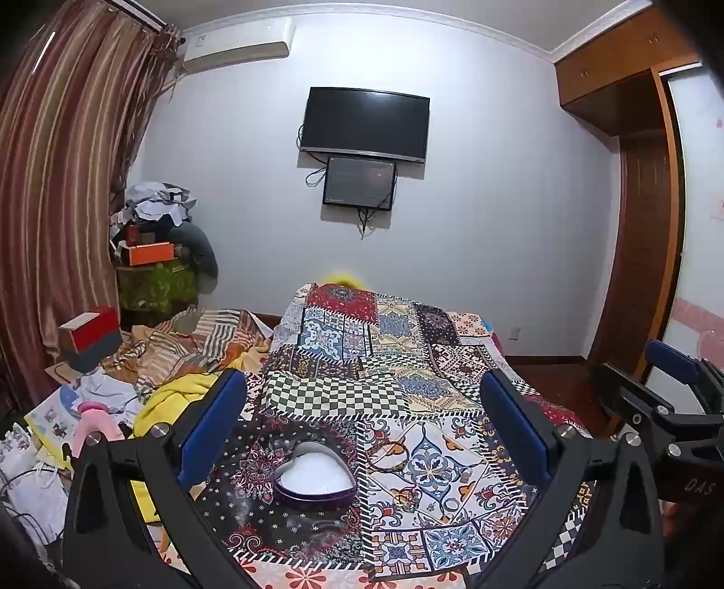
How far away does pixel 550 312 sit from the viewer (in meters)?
1.798

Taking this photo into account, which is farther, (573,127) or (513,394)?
(573,127)

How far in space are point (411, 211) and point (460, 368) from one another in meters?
1.104

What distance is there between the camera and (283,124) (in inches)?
58.20

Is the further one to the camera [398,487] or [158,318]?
[158,318]

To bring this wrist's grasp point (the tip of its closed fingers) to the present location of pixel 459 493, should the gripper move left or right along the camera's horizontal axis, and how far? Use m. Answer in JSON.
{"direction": "right", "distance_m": 0.134}

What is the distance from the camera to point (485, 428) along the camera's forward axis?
415mm

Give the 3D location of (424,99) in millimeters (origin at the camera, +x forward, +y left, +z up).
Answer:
(1384, -373, 1177)

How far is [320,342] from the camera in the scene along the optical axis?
75.8 cm

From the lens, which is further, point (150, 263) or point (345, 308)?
point (150, 263)

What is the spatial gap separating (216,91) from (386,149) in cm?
132.5

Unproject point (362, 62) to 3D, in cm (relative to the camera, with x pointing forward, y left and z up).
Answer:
(136.3, 0.5, 149.6)

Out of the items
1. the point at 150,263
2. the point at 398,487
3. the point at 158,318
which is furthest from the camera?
the point at 158,318

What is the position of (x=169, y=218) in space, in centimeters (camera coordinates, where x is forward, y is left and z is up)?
(129.3, 112.9, 42.7)

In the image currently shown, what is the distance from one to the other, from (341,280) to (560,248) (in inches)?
63.53

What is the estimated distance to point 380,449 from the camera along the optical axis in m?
0.377

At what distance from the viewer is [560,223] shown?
1.620 m

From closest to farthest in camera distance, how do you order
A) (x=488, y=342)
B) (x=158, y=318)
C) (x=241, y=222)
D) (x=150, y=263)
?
(x=488, y=342)
(x=150, y=263)
(x=158, y=318)
(x=241, y=222)

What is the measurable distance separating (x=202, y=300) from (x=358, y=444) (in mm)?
1809

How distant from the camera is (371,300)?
102.6 centimetres

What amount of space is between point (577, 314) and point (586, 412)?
0.848 metres

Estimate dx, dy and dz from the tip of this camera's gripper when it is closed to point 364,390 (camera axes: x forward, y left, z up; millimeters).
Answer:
(366, -1, -148)

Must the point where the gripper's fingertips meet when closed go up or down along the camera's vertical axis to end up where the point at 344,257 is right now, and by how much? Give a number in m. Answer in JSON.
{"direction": "up", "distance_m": 0.250}

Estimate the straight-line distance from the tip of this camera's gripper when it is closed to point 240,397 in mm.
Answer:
59

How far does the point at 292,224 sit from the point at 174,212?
757 mm

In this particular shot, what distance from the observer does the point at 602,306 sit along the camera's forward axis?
5.569 ft

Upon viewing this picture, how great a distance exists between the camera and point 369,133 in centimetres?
144.7
